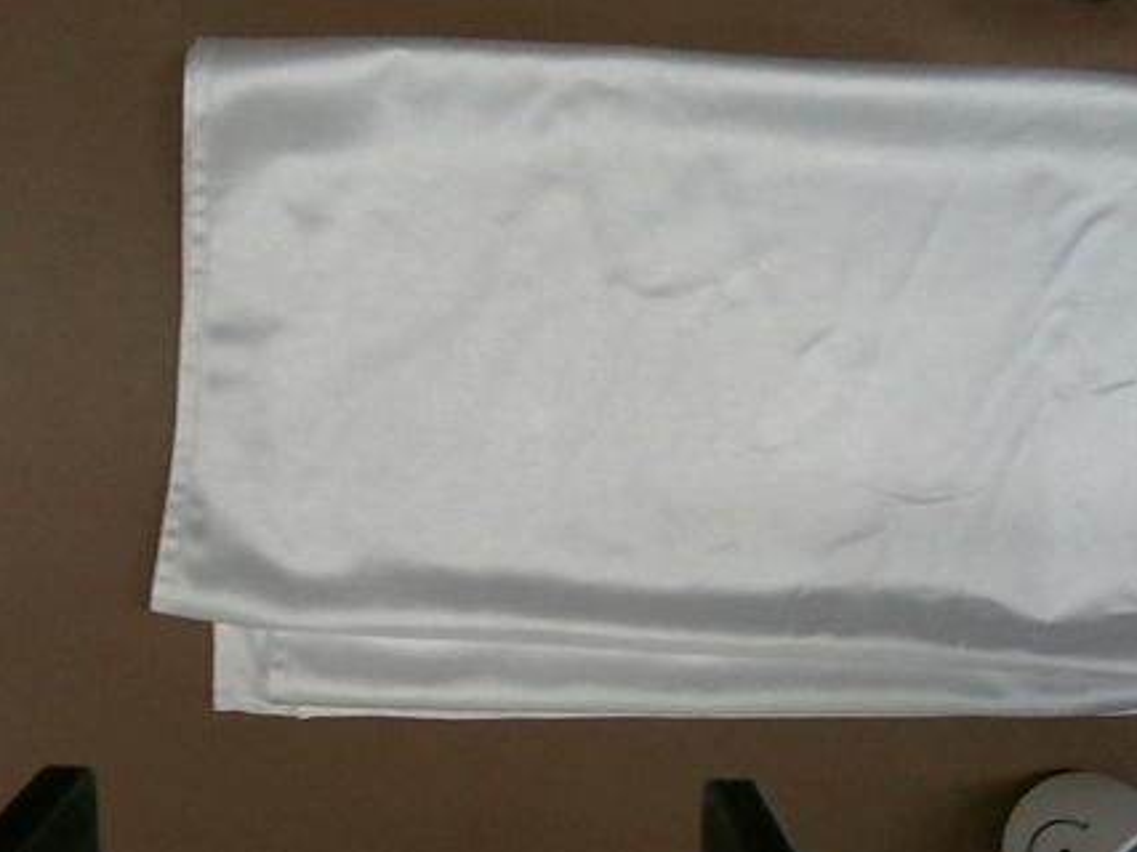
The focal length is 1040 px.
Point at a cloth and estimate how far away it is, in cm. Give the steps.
Position in the image: (627, 382)
Endpoints: (729, 711), (740, 59)
Size in the image = √((740 − 729)² + (711 − 59)²) = 652 px
Real size ≈ 35.4 cm
Distance from the camera = focal length × real size / size in the image = 1040 × 35.4 / 652 = 56.5 cm
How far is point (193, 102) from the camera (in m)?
0.529
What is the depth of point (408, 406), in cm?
55.5
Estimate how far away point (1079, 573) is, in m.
0.568
